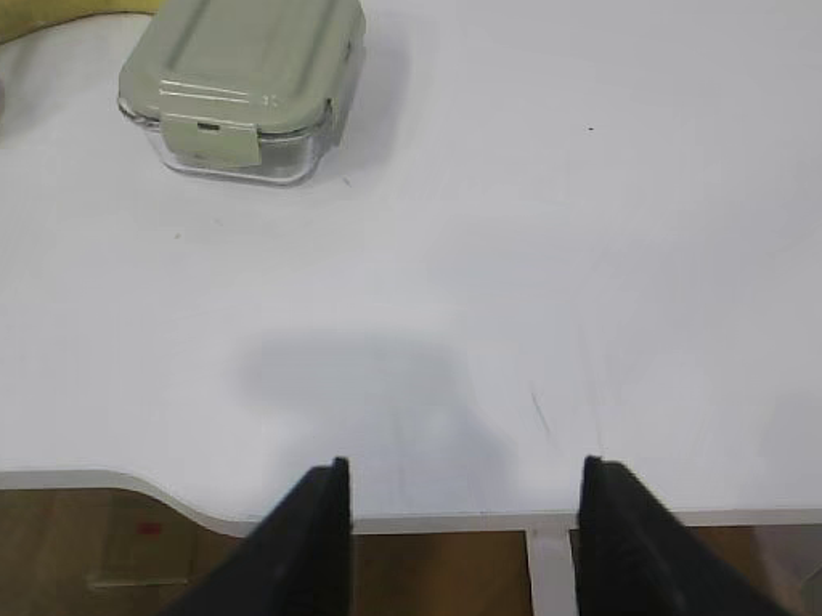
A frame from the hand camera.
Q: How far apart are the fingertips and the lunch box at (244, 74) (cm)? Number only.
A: 33.3
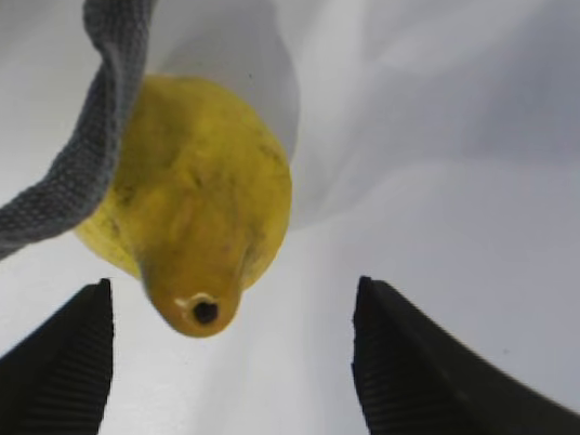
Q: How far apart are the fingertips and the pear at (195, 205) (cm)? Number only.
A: 2.8
